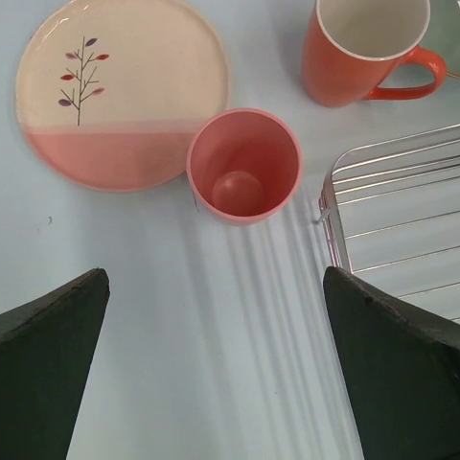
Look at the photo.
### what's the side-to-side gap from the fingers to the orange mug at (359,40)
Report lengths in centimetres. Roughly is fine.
right by 13 cm

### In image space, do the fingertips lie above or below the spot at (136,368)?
above

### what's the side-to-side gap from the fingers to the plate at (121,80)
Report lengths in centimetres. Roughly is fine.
left by 9 cm

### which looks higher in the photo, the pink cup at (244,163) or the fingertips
the pink cup at (244,163)

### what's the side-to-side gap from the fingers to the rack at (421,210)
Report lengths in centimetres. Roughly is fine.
right by 19 cm

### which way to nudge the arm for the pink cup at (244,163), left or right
right

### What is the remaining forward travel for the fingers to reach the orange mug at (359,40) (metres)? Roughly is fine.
0.26 m

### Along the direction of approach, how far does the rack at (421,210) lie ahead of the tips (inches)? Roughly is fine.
6 in

